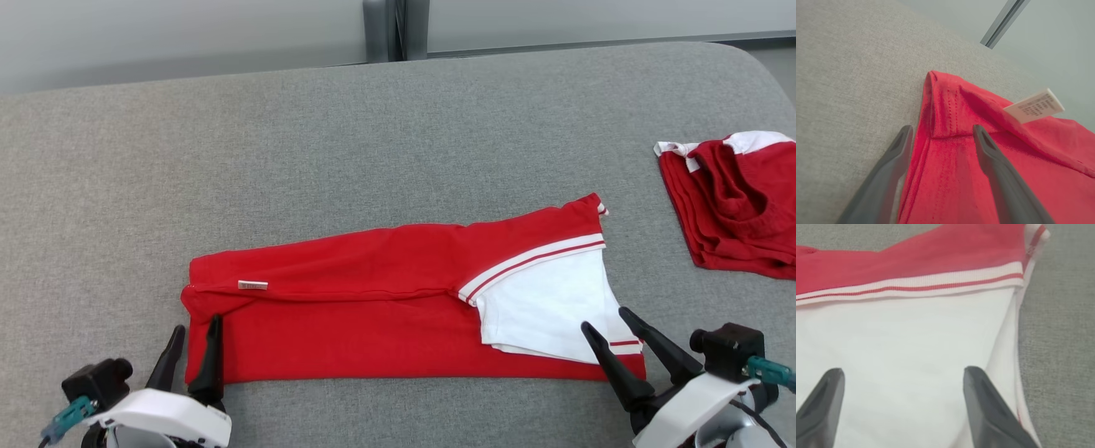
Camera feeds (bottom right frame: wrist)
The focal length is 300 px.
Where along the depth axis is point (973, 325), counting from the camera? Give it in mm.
157
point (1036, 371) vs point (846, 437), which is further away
point (1036, 371)
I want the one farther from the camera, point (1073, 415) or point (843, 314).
point (843, 314)
